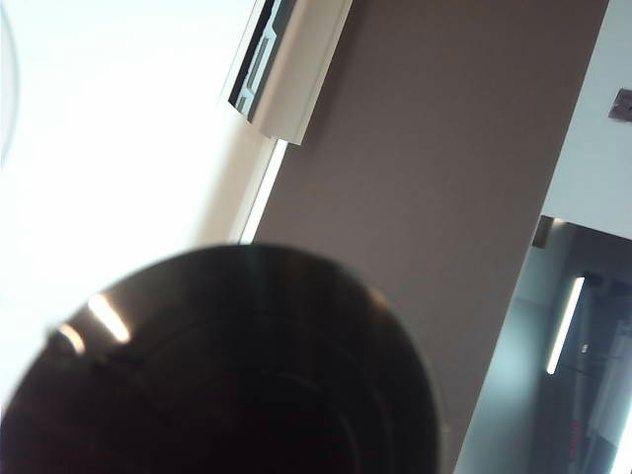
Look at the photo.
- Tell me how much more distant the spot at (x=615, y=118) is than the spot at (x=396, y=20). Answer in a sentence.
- The spot at (x=615, y=118) is farther from the camera than the spot at (x=396, y=20) by 127.3 cm.
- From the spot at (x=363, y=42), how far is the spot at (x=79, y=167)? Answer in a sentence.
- The distance from the spot at (x=363, y=42) to the spot at (x=79, y=167) is 38.6 cm.
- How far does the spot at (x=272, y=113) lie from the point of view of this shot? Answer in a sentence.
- The range from the camera to the spot at (x=272, y=113) is 55.9 cm.
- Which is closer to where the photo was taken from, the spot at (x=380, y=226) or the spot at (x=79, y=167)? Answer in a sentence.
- Between the spot at (x=380, y=226) and the spot at (x=79, y=167), the one that comes first in depth is the spot at (x=79, y=167).
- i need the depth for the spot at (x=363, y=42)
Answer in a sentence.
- The range from the camera to the spot at (x=363, y=42) is 57.2 cm.
